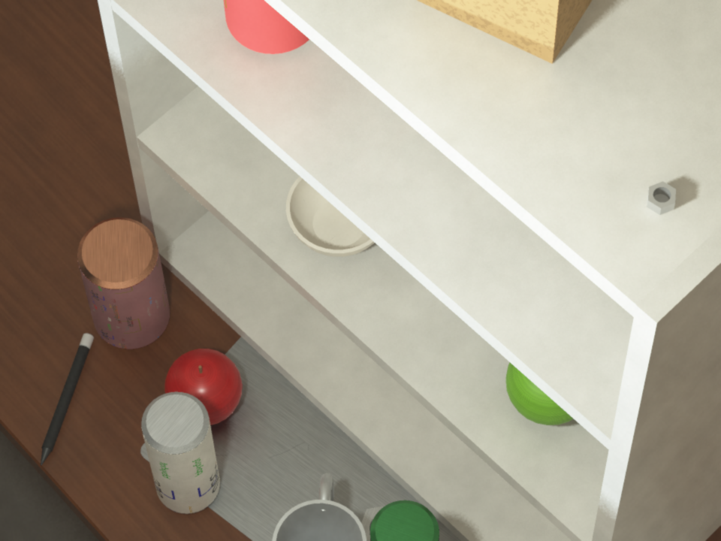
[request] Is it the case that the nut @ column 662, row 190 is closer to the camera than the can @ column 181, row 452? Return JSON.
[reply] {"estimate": true}
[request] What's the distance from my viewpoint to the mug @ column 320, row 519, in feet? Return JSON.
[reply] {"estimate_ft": 6.4}
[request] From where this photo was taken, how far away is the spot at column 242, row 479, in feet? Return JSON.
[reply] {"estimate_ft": 6.7}
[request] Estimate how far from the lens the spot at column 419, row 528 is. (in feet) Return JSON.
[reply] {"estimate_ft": 6.2}
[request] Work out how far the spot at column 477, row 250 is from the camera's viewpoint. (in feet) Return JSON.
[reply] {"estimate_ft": 5.5}
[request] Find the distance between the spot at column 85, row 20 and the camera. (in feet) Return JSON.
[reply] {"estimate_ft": 7.4}
